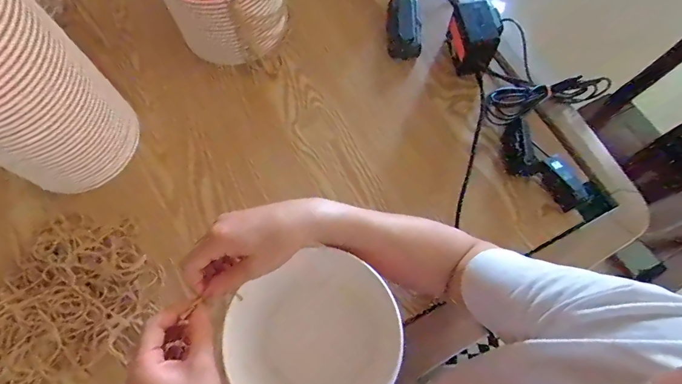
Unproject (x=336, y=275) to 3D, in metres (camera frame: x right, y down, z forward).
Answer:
(-0.005, 0.098, 0.475)

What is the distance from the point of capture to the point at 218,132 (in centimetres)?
58.5

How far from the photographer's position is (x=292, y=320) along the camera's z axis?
18.82 inches

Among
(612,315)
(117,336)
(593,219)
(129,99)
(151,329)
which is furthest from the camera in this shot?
(129,99)

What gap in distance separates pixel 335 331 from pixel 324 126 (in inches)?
11.01

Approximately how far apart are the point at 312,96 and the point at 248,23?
0.429ft

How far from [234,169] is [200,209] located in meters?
0.071

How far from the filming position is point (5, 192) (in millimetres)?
538

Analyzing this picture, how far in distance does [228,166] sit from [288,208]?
230mm

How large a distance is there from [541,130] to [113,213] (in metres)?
0.587

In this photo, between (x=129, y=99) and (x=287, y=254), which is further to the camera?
(x=129, y=99)

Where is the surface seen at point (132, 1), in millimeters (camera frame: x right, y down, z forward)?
(-345, -315, 669)

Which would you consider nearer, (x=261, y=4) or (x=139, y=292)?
(x=139, y=292)

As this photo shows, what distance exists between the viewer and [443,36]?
2.001ft

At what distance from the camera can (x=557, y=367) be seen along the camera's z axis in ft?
0.922

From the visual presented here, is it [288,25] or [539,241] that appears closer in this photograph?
[539,241]

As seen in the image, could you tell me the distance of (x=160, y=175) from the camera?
22.06 inches

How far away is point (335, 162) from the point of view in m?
0.564

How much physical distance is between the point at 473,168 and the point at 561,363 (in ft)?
1.023

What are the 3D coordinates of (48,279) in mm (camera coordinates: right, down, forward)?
(-345, 103, 477)

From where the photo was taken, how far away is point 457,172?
55.4 cm

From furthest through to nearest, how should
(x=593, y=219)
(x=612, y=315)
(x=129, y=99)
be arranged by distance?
(x=129, y=99), (x=593, y=219), (x=612, y=315)

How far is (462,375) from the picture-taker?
0.398m
